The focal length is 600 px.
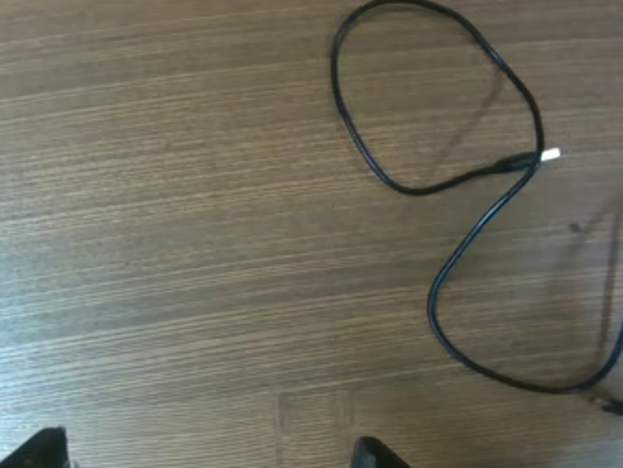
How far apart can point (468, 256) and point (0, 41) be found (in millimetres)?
293

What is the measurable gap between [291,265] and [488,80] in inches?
6.26

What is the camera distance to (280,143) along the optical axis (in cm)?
34.0

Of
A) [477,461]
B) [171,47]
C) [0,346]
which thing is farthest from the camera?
[171,47]

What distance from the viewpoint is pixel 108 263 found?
311 mm

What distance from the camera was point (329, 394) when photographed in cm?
31.2

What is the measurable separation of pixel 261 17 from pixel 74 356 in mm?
221

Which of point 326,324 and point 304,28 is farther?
point 304,28

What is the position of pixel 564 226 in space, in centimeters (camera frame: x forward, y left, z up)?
(35.2, -13.6, 0.4)

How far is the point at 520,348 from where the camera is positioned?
13.08 inches

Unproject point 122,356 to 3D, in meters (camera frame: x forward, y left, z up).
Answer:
(0.301, 0.098, -0.064)

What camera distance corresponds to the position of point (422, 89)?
35.9cm

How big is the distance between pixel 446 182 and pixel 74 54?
0.224m

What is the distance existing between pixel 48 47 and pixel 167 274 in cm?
15.3

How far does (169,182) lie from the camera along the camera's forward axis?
1.069 feet

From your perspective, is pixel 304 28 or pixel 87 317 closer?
pixel 87 317

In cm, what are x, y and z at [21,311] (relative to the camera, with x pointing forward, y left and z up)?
(29.8, 15.4, -4.1)

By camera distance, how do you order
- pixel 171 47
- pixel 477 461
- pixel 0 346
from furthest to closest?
1. pixel 171 47
2. pixel 477 461
3. pixel 0 346

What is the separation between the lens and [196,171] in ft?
1.081

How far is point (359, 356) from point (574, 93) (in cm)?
19.7

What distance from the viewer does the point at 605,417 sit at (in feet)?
1.083

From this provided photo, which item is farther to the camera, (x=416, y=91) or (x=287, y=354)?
(x=416, y=91)

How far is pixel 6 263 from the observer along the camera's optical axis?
11.91 inches
